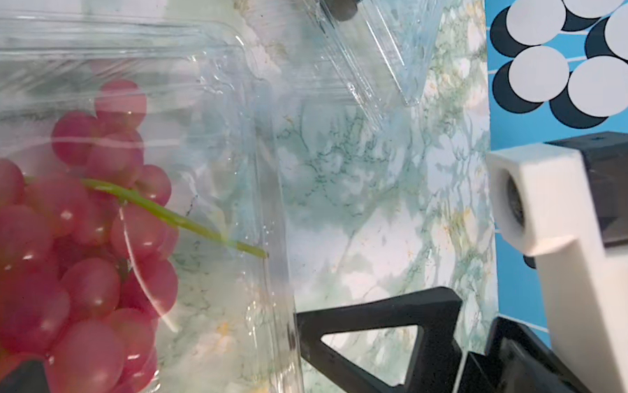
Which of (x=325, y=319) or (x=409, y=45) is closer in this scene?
(x=325, y=319)

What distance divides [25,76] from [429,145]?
16.06 inches

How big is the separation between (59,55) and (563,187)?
181 millimetres

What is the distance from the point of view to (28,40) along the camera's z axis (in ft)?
0.515

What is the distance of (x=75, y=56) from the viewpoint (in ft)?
0.566

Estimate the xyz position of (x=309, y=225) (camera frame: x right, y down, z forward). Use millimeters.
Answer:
(-4, 15, 313)

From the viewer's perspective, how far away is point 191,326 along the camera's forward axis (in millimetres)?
231

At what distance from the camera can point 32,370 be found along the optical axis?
0.307ft

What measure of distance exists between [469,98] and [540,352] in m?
0.465

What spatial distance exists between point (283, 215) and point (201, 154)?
0.077 metres

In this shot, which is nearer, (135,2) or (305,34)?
(135,2)

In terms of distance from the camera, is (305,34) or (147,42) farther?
(305,34)

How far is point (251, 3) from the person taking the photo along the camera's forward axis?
25.9cm

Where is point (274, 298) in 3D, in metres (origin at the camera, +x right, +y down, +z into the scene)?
(-0.024, 0.053, 0.284)

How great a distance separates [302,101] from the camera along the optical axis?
0.305 m

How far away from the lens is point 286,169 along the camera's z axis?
0.292m

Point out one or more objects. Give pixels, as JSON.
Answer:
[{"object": "clear clamshell container", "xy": [251, 175]}]

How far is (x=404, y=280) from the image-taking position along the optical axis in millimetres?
443
